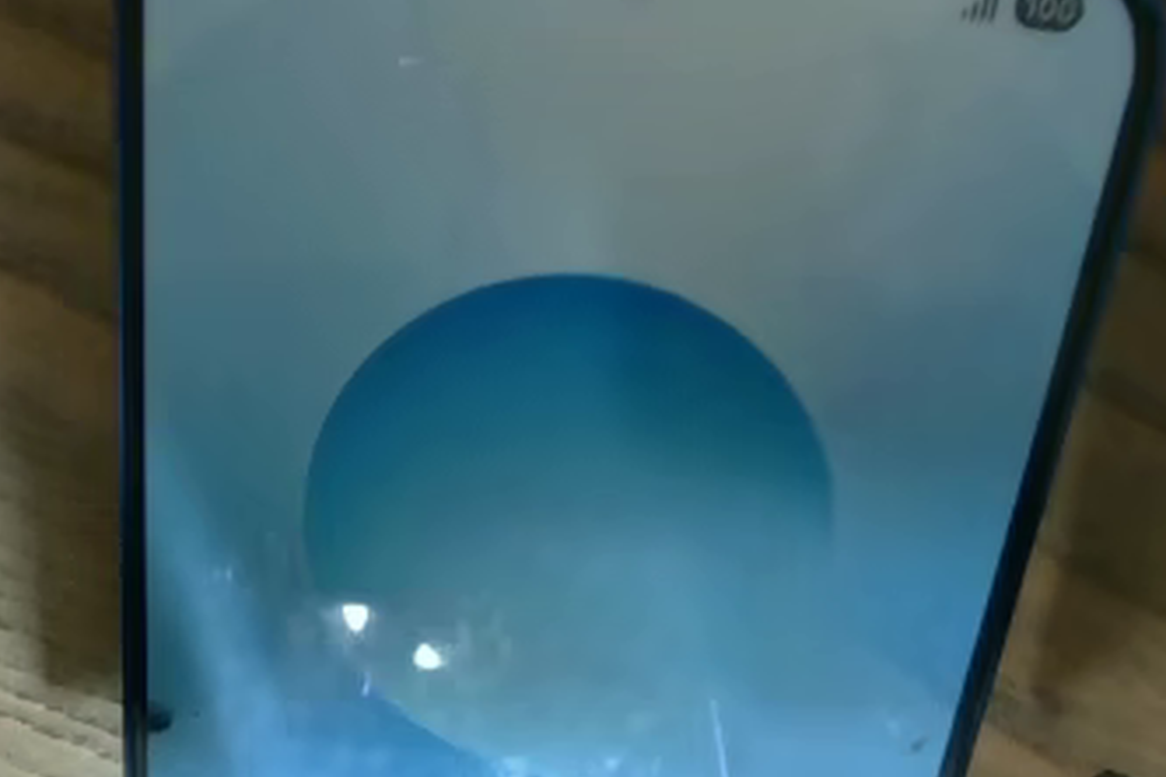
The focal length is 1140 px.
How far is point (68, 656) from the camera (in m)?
0.110
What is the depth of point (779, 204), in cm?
8.5
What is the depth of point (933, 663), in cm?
9.7
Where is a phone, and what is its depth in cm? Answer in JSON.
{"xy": [632, 166], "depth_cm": 8.5}
